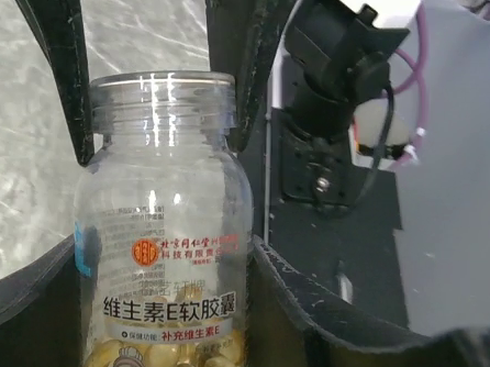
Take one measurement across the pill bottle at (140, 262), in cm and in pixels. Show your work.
Actual size ≈ 4.5 cm
Opposite edges: (76, 262), (246, 262)
Size in the image = 246 - 76 = 170 px
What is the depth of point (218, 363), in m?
0.107
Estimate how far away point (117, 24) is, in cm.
53.3
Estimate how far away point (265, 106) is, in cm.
48.0
